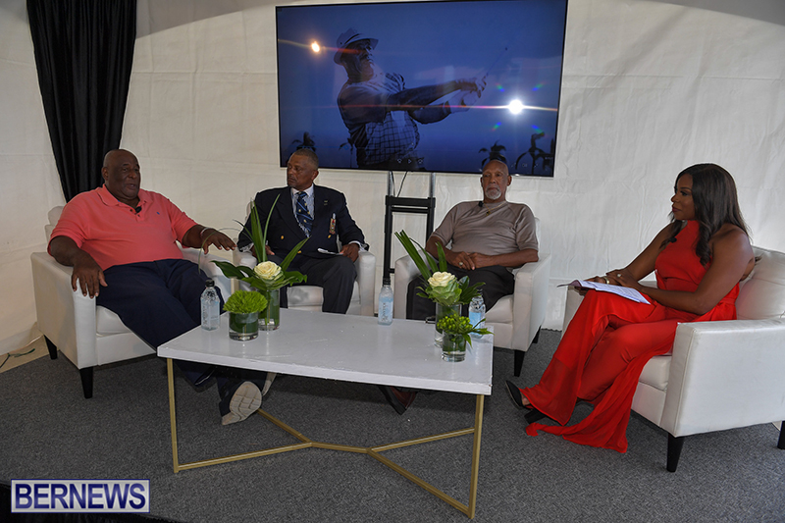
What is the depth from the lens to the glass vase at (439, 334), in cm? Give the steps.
Opposite edges: (443, 304), (440, 347)
True span across the line of sight ≈ 15.8 cm
Span in pixels = sqrt((443 - 440)^2 + (347 - 304)^2) = 43 px
Focal length ≈ 530 px
Distance = focal length * true span / span in pixels = 530 * 15.8 / 43 = 194.7 cm
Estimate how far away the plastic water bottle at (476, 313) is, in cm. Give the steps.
Opposite edges: (479, 293), (479, 328)
True span across the line of sight ≈ 14.0 cm
Span in pixels = 328 - 293 = 35 px
Distance = focal length * true span / span in pixels = 530 * 14.0 / 35 = 212.0 cm
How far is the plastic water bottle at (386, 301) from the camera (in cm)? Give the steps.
Opposite edges: (386, 277), (385, 324)
True span across the line of sight ≈ 20.1 cm
Span in pixels = sqrt((386 - 385)^2 + (324 - 277)^2) = 47 px
Distance = focal length * true span / span in pixels = 530 * 20.1 / 47 = 226.7 cm
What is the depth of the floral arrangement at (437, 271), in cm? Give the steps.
Opposite edges: (394, 233), (471, 300)
True span across the line of sight ≈ 36.9 cm
Span in pixels = sqrt((471 - 394)^2 + (300 - 233)^2) = 102 px
Distance = focal length * true span / span in pixels = 530 * 36.9 / 102 = 191.7 cm
